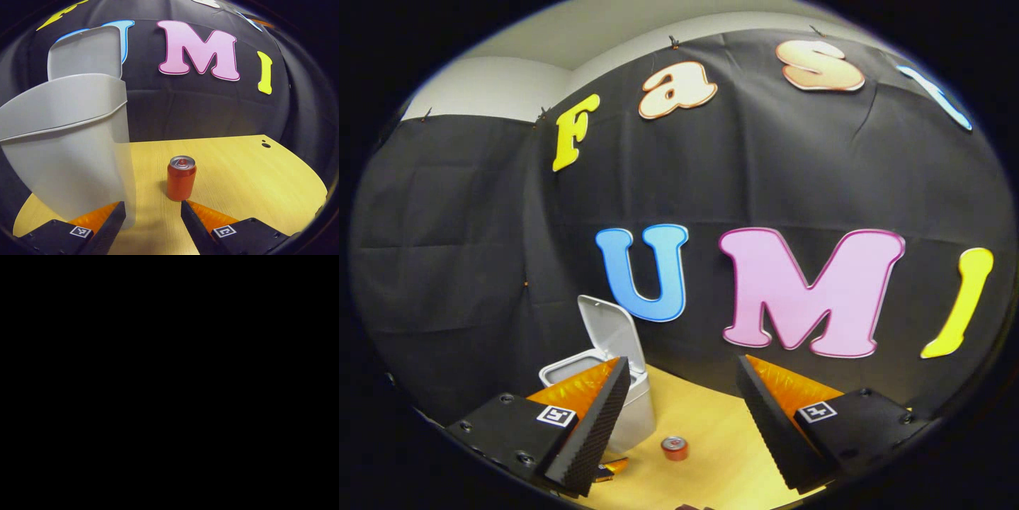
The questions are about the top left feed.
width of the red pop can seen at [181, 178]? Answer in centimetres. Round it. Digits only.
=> 6
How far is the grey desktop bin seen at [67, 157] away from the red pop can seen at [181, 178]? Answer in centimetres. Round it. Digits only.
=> 21
